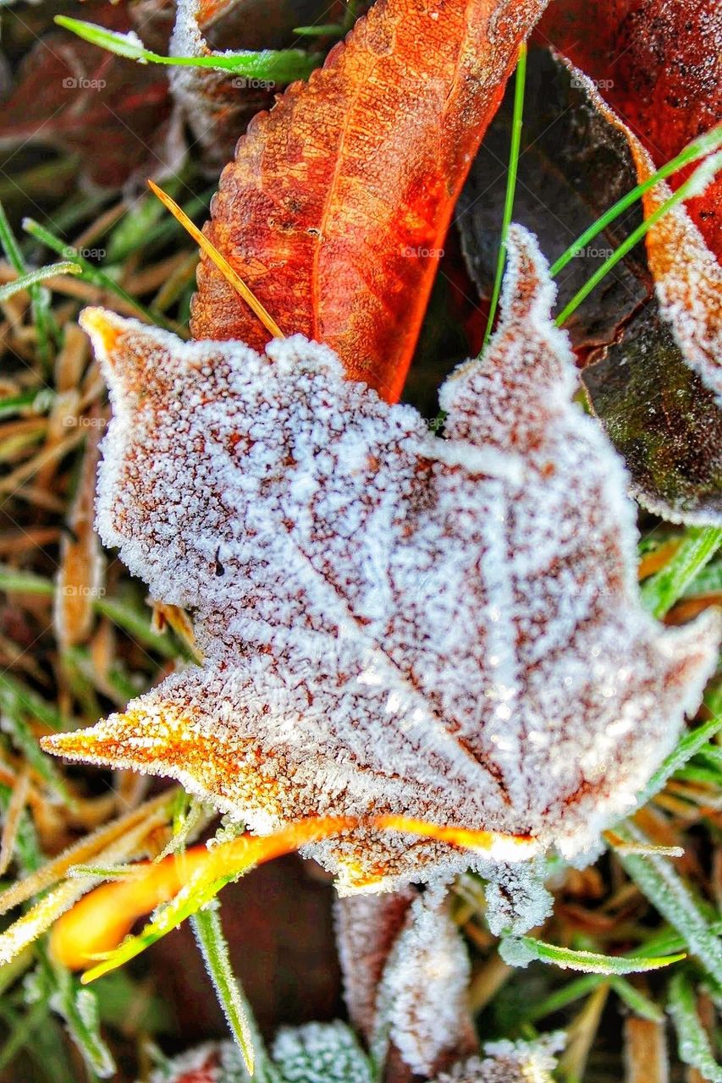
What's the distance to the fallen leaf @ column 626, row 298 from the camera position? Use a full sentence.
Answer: The fallen leaf @ column 626, row 298 sits 143 mm from the camera.
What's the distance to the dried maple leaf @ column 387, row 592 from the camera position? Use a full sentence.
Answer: The dried maple leaf @ column 387, row 592 sits 128 mm from the camera.
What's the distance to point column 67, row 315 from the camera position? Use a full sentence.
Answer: Point column 67, row 315 sits 164 mm from the camera.
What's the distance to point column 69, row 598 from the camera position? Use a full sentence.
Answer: Point column 69, row 598 sits 165 mm from the camera.
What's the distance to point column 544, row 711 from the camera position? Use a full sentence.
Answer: Point column 544, row 711 sits 128 mm from the camera.
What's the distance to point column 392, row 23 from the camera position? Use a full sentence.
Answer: Point column 392, row 23 sits 129 mm from the camera.
